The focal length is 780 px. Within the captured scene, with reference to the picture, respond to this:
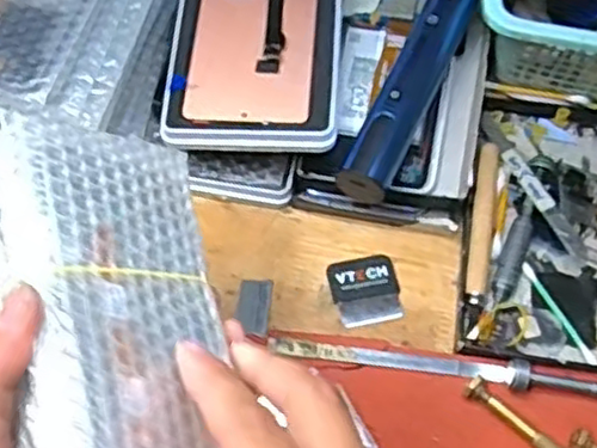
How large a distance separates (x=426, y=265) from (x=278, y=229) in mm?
91

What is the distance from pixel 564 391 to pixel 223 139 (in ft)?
0.754

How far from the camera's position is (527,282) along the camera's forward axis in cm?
46.0

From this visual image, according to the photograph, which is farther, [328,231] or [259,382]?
[328,231]

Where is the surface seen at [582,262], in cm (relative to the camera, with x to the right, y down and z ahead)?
(16.1, 2.3, 46.4)

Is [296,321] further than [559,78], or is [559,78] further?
[559,78]

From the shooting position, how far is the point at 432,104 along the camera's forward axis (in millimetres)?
485

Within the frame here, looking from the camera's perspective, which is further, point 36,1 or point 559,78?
point 559,78

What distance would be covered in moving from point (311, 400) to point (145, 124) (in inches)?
10.25

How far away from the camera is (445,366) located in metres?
0.430

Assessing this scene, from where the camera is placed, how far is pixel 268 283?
458mm

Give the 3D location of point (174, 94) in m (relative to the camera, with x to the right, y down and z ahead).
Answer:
(-0.073, -0.074, 0.452)

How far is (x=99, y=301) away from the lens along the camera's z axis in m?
0.273

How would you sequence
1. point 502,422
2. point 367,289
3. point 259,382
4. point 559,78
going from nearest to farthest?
point 259,382 < point 502,422 < point 367,289 < point 559,78

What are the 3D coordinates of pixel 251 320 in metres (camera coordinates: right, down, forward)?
(-0.028, 0.056, 0.443)

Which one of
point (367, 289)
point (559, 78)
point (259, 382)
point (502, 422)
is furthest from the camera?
point (559, 78)

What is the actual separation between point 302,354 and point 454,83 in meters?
0.199

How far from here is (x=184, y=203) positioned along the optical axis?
1.109ft

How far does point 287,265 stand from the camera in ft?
1.530

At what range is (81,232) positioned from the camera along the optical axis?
284mm

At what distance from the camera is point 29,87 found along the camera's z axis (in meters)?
0.419

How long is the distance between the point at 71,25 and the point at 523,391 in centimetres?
32.0

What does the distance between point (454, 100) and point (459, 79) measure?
0.016 m
